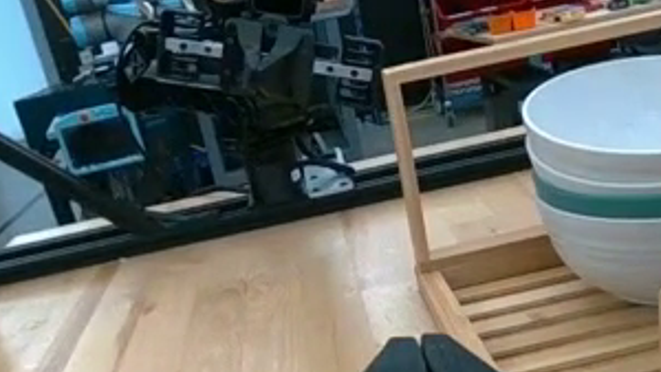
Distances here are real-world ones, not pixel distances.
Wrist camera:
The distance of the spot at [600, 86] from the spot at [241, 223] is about 0.413 meters.
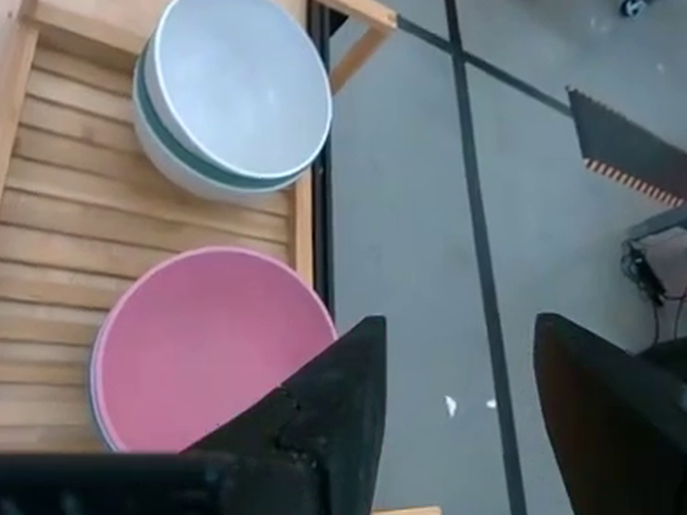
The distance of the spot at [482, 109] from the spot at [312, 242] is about 1.839 meters.
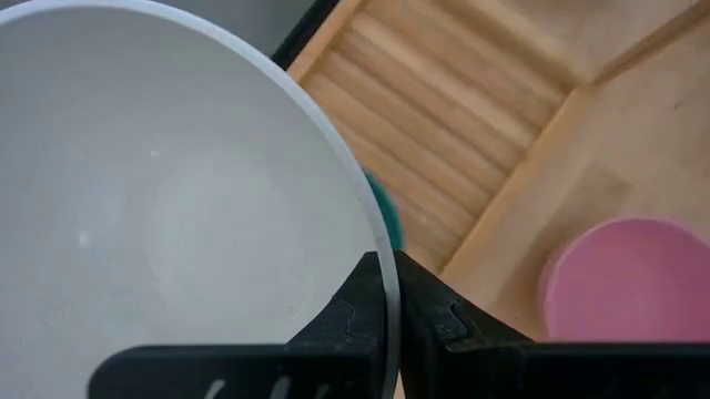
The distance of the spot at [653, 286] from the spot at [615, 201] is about 0.085 meters.
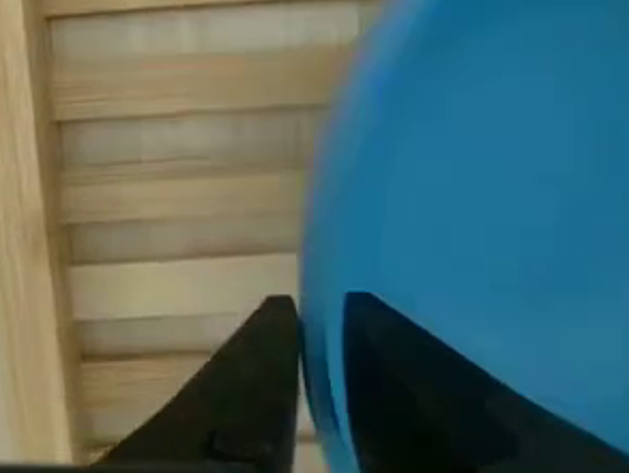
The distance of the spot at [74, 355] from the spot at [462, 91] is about 0.125 meters.
